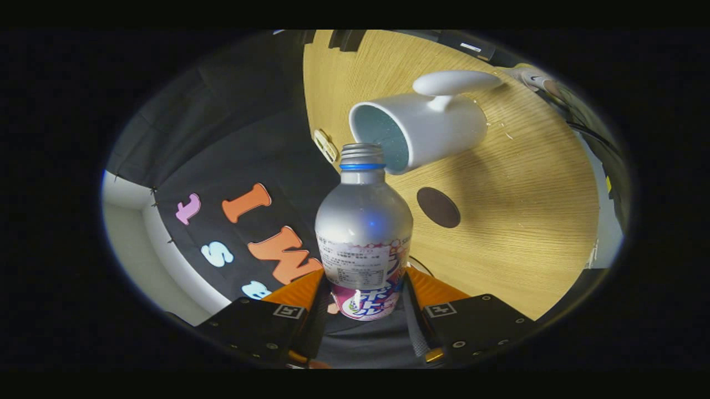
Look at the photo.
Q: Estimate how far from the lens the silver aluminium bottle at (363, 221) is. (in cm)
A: approx. 9.0 cm
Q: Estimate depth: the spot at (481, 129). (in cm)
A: approx. 9.8 cm
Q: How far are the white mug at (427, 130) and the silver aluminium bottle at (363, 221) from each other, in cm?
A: approx. 6.8 cm
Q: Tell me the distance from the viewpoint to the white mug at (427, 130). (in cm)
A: approx. 8.8 cm
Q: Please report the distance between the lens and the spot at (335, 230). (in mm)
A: approx. 94 mm
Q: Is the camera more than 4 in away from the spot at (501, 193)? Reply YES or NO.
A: YES
